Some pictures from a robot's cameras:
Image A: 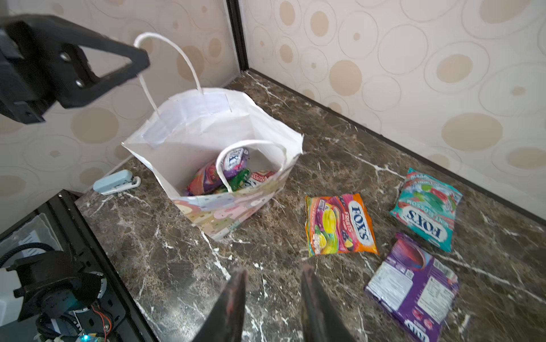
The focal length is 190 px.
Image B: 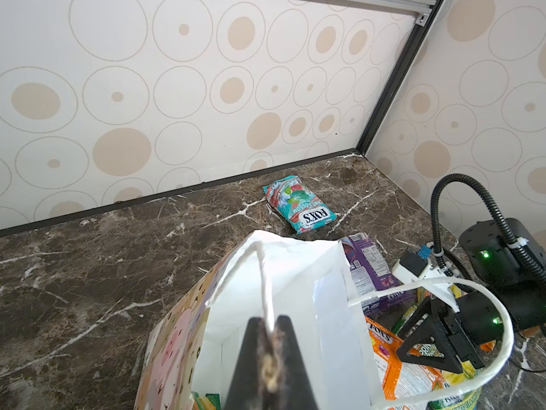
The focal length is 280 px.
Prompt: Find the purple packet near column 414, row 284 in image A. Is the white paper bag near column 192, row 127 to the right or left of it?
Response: Left.

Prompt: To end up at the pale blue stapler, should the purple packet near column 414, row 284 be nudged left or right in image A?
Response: Left.

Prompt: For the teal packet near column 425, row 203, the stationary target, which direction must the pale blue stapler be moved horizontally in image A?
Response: Right.

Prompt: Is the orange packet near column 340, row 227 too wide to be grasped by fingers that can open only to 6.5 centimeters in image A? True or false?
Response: True.

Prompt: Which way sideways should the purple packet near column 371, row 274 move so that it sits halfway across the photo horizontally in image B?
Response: Left.

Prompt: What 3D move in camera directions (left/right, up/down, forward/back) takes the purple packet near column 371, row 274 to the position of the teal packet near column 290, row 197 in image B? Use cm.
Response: 15.2 centimeters left; 13.3 centimeters up; 9.8 centimeters forward.

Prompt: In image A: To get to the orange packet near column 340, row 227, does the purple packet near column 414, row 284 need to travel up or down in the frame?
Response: Up.

